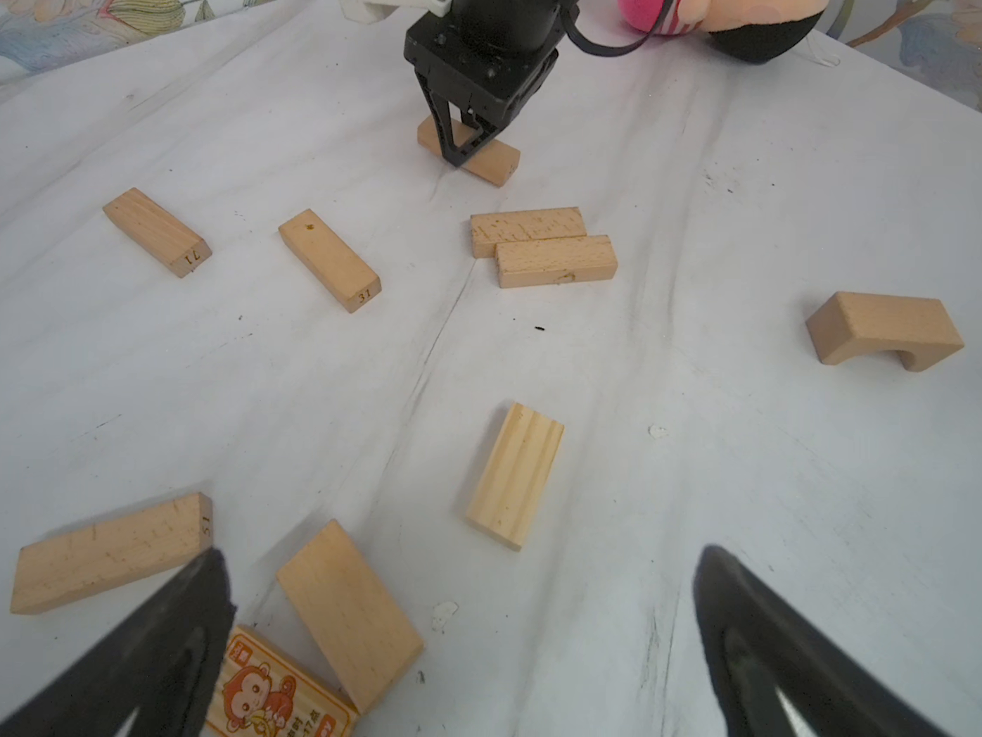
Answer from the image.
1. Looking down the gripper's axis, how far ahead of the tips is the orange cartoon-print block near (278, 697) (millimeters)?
39 mm more.
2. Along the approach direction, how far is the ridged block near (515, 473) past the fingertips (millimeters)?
Close to 110 mm.
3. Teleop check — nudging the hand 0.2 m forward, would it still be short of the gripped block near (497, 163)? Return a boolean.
true
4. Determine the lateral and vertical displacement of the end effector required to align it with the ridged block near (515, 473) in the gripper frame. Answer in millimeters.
It's 27 mm right and 83 mm down in the gripper's frame.
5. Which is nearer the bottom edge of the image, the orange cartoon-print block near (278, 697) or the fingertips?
The orange cartoon-print block near (278, 697) is closer to the bottom edge than the fingertips.
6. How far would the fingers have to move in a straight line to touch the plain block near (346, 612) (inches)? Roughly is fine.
Roughly 5 in.
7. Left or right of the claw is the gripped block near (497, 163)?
Looks like right.
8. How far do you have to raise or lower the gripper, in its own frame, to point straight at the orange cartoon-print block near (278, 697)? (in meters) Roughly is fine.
Shift 0.12 m down.
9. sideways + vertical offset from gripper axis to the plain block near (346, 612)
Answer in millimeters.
To center the plain block near (346, 612) on the tool axis, the gripper moves 44 mm left and 95 mm down.
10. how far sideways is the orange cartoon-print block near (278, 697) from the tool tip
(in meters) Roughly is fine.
Best guess: 0.07 m left.
